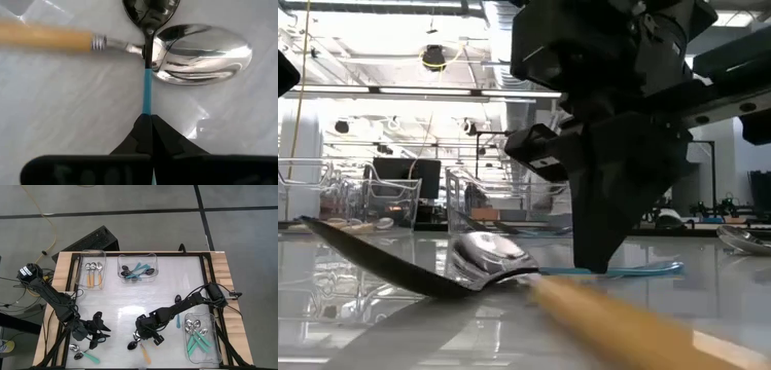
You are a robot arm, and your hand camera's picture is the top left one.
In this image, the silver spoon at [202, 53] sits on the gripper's right.
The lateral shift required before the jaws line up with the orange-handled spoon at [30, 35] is 7.9 cm to the left.
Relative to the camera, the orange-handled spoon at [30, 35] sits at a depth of 11.0 cm.
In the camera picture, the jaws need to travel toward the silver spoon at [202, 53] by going up.
